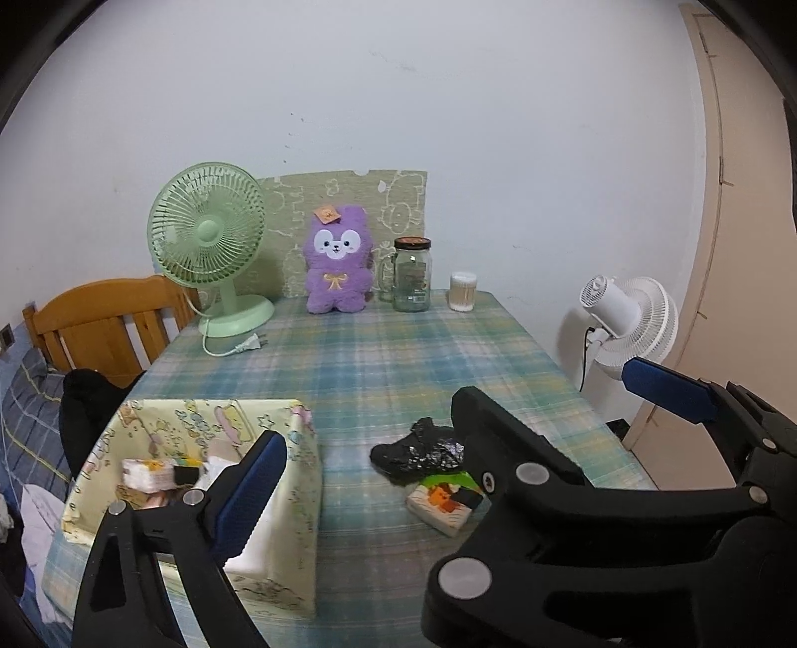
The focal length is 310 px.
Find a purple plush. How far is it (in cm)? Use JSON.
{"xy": [336, 250], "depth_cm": 55.5}
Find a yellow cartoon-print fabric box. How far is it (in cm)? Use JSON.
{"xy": [272, 576], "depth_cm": 11.1}
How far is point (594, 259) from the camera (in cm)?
72.2
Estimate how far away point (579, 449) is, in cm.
29.8
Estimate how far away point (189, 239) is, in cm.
37.5
